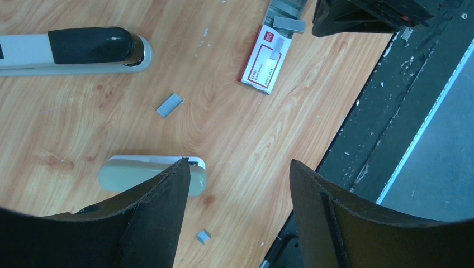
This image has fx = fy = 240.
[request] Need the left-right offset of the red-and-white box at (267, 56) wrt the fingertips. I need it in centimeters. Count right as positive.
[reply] 3.0
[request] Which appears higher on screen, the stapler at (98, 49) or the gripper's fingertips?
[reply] the stapler at (98, 49)
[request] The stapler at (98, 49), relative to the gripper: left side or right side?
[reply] left
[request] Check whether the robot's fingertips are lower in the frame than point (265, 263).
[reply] no
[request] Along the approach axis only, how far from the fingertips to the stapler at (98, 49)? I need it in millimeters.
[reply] 92
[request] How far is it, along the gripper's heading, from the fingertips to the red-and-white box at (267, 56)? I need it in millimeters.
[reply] 160
